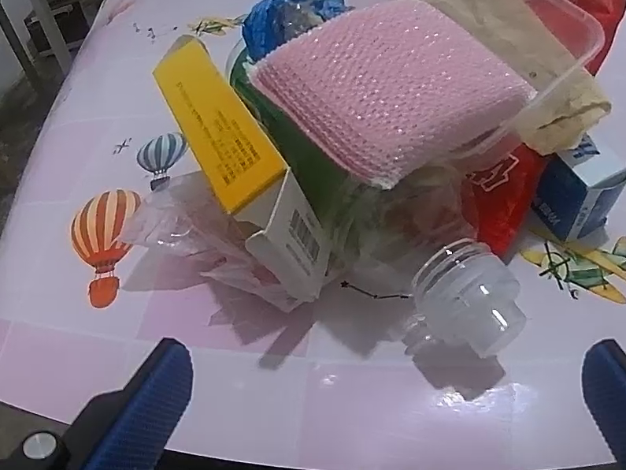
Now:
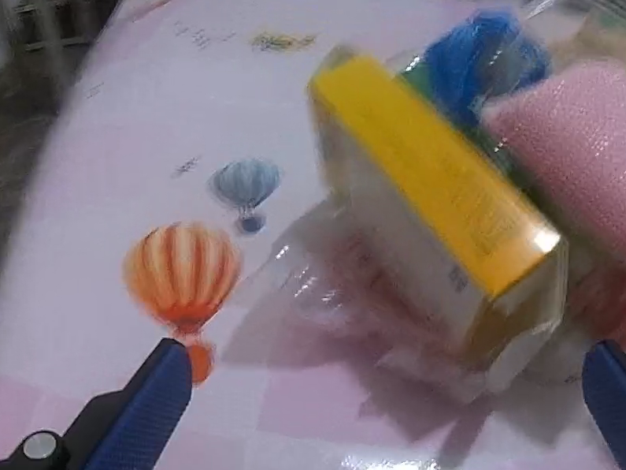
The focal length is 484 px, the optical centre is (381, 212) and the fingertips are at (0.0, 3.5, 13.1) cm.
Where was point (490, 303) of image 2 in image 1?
[232, 220]
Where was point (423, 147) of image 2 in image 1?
[205, 107]
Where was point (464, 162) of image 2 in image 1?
[233, 112]
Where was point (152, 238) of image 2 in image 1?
[89, 206]
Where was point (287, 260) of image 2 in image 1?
[160, 208]
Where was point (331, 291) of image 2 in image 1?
[185, 228]
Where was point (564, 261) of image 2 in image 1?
[290, 181]
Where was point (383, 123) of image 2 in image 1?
[186, 92]
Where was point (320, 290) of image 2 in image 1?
[176, 228]
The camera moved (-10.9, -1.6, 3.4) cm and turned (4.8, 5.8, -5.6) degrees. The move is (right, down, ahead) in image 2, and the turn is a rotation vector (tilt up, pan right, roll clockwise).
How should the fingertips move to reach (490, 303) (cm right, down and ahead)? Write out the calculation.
In image 1: (232, 220)
Lens distortion: small
Without the rotation = (232, 220) rotated by (-4.8, -5.8, 5.6) degrees = (174, 244)
Parallax in x = 174 - 490 = -316 px
Pixels from centre = 174 - 381 = -207 px
Depth = (focal length × move right - pixels from centre × move ahead) / parallax = (484 × (-10.9) - (-207) × 3.4) / (-316) = (-5275.6 - (-703.8)) / (-316) = -4571.8 / (-316) = 14.5 cm
Right of the camera ≈ 3.4 cm
Down from the camera ≈ 2.8 cm
From the fingertips = (right, down, depth) - fingertips = (3.4, 2.8, 14.5) - (0.0, 3.5, 13.1) = (3.4, -0.7, 1.4) cm
Between the fingers? no
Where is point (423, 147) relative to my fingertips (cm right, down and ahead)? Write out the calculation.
In image 1: (205, 107)
Lens distortion: large, but it has little effect on this depth
Without the rotation = (205, 107) rotated by (-4.8, -5.8, 5.6) degrees = (160, 126)
Parallax in x = 160 - 423 = -263 px
Pixels from centre = 160 - 381 = -221 px
Depth = (focal length × move right - pixels from centre × move ahead) / parallax = (484 × (-10.9) - (-221) × 3.4) / (-263) = (-5275.6 - (-751.4)) / (-263) = -4524.2 / (-263) = 17.2 cm
Right of the camera = (x - centre x) × depth / focal length = (423 - 381) × 17.2 / 484 = 1.5 cm
Down from the camera = (y - centre y) × depth / focal length = (147 - 212) × 17.2 / 484 = -2.3 cm
From the fingertips = (right, down, depth) - fingertips = (1.5, -2.3, 17.2) - (0.0, 3.5, 13.1) = (1.5, -5.8, 4.1) cm
Between the fingers? no
